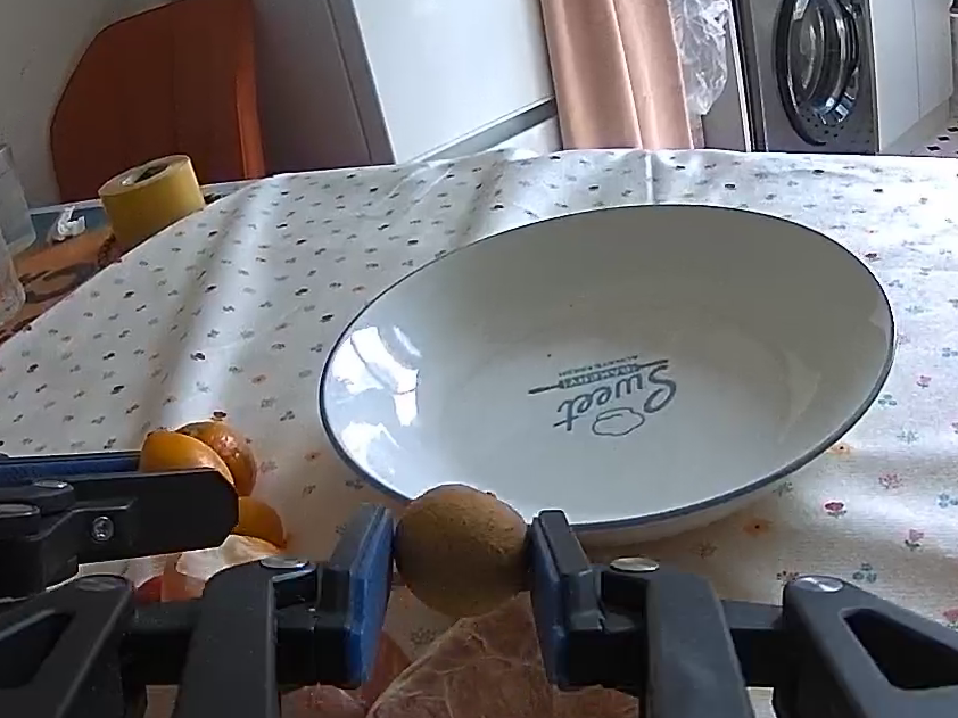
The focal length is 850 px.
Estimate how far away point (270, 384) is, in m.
0.391
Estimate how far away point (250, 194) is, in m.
0.641
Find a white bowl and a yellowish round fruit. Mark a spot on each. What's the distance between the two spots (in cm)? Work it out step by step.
White bowl: pixel (627, 369), depth ≈ 32.8 cm
Yellowish round fruit: pixel (456, 549), depth ≈ 13.2 cm
Gap in the image plane ≈ 6.7 cm
Depth gap = 32.8 - 13.2 = 19.6 cm
Total distance = √(gap in the image plane² + depth gap²) = √(6.7² + 19.6²) = 20.7 cm
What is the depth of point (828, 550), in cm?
23.0
